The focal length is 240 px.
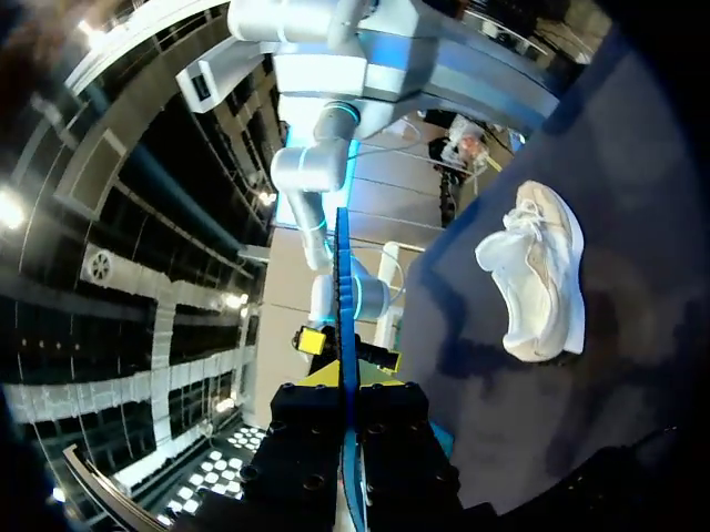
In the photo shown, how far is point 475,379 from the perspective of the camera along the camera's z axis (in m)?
0.43

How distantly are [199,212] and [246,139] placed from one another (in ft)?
6.79

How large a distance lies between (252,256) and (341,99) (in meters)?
5.79

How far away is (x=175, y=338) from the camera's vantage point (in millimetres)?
3930

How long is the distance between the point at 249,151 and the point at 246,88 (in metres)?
1.65

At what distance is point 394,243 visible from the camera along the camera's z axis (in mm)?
2184

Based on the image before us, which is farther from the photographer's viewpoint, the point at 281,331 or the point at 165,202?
the point at 165,202

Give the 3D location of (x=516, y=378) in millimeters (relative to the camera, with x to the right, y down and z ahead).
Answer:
(285, 187, 305)

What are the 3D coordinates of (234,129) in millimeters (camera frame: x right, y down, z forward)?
(-2616, -3146, 4000)

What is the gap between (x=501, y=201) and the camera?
1.464 ft

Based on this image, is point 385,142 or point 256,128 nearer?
point 385,142

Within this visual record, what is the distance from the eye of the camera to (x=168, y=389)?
3419mm

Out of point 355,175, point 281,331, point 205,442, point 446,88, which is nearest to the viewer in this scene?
point 446,88

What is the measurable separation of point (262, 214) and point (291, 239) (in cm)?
440.1

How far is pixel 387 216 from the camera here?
2.56 m

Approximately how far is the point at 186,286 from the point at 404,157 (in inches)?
184.92

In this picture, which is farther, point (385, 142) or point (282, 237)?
point (385, 142)

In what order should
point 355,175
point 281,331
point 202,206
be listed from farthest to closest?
1. point 202,206
2. point 355,175
3. point 281,331

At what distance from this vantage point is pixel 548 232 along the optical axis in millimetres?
237

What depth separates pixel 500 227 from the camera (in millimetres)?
448

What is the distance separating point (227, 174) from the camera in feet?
14.92

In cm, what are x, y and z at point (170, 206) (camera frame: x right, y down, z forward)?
(-353.1, -125.2, 339.2)

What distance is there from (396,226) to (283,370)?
2.01 meters
